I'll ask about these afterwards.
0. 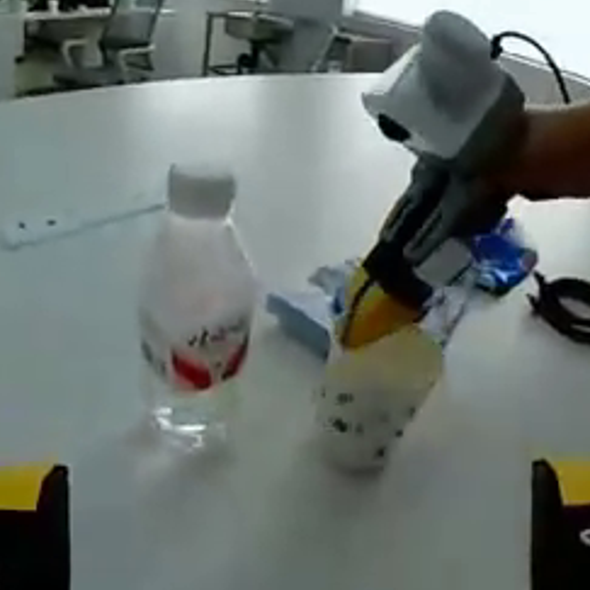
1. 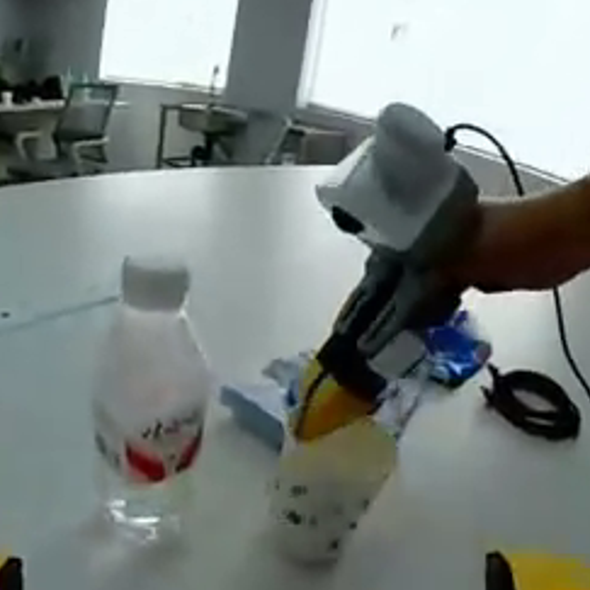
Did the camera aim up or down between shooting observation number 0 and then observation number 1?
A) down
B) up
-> B) up
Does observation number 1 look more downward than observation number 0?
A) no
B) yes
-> A) no
